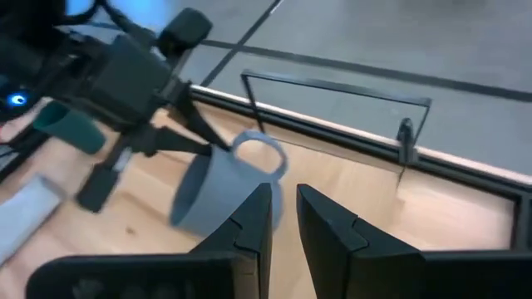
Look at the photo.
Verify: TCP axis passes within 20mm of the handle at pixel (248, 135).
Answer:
No
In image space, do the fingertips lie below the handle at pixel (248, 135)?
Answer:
Yes
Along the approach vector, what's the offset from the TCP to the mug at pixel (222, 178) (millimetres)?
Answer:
111mm
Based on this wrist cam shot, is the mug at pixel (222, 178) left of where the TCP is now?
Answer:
Yes
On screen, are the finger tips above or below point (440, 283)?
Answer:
Above
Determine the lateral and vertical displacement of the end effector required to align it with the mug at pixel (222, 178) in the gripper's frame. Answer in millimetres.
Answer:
47mm to the left; 50mm down
